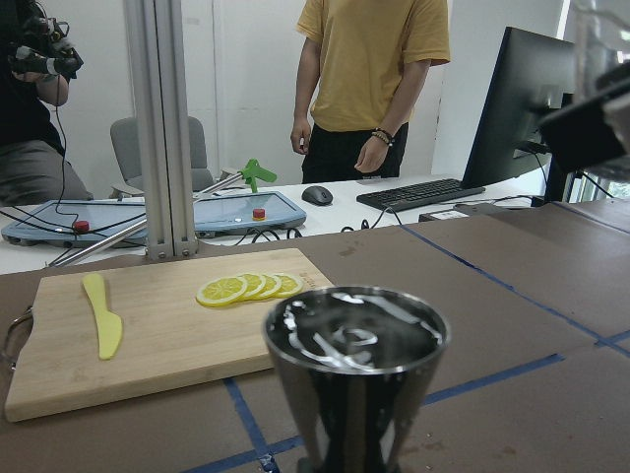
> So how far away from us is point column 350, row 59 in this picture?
142.6 centimetres
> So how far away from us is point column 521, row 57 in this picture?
90.1 centimetres
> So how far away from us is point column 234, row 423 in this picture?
36.5 centimetres
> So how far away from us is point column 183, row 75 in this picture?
57.2 centimetres
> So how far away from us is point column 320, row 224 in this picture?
113.8 centimetres
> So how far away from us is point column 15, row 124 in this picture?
137.5 centimetres
